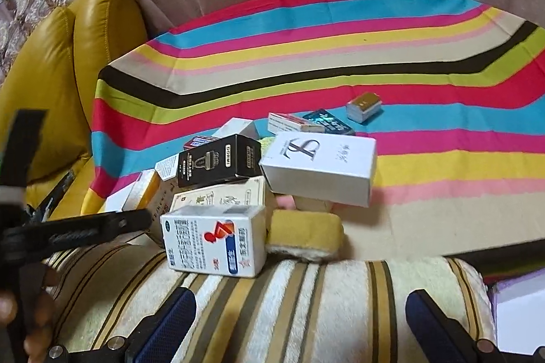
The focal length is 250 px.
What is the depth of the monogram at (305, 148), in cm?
19.2
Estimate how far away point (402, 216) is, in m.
0.223
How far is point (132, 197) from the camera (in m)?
0.204
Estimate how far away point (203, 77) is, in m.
0.464
